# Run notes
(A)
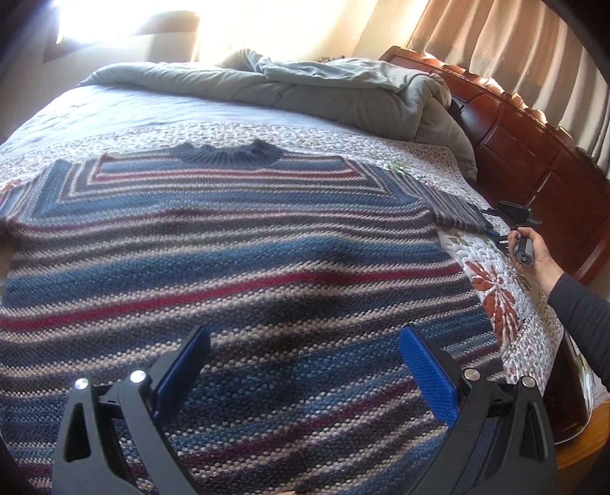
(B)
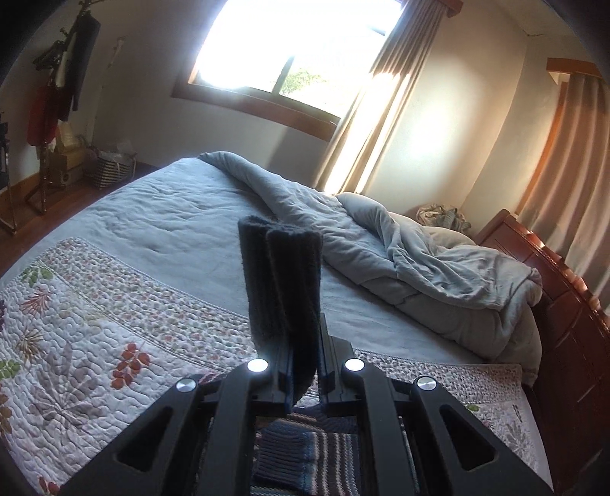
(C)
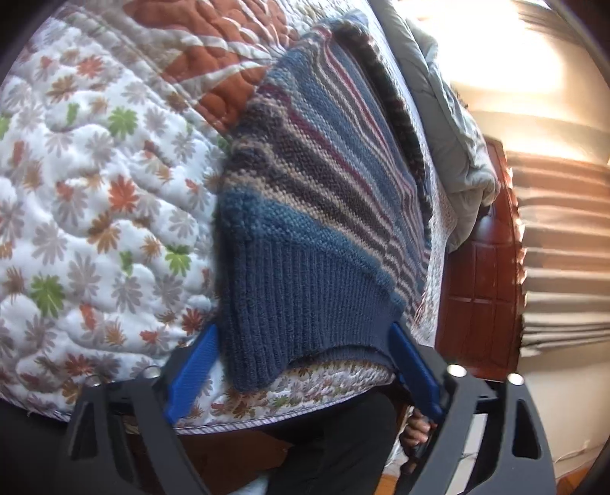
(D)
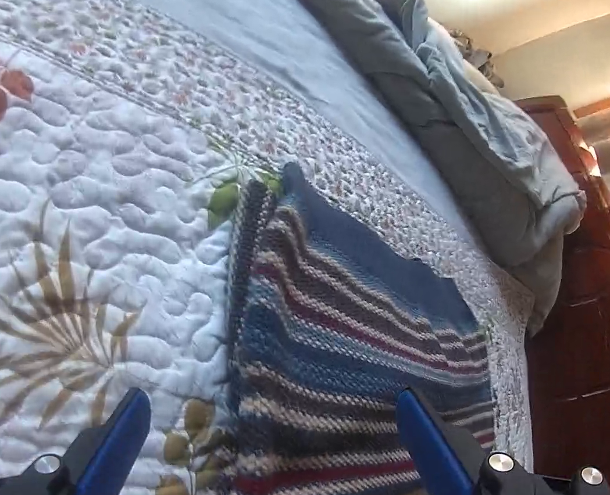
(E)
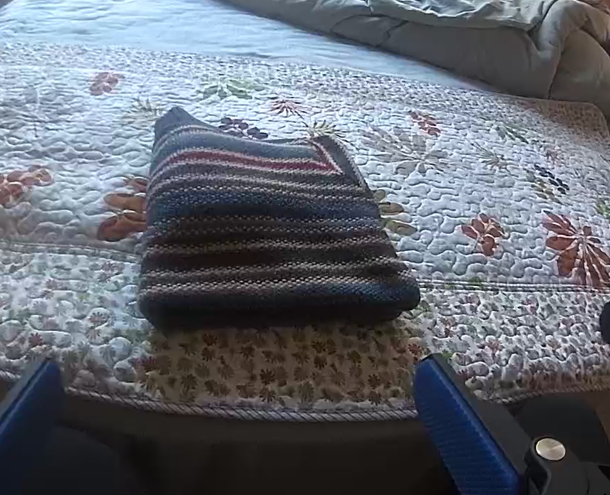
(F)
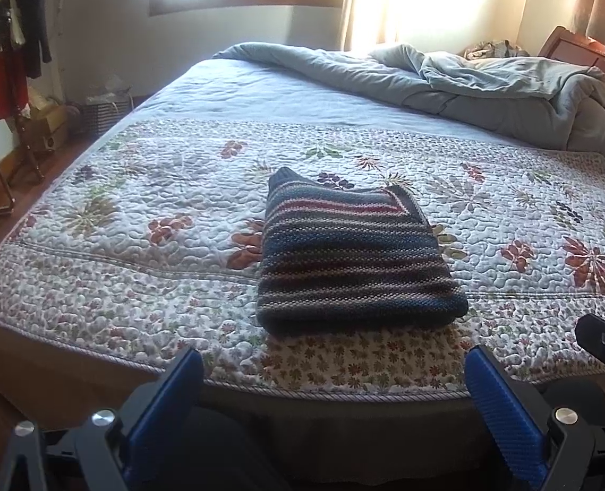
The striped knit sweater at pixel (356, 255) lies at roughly 39.5 cm from the camera.
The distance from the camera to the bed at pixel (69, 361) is 32.5 cm.
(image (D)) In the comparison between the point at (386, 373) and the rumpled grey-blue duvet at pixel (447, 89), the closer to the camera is the point at (386, 373).
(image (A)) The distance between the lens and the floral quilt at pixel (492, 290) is 27.7 cm.
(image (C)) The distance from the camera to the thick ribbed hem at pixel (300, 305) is 14.6 cm.
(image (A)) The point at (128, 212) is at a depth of 17.3 cm.
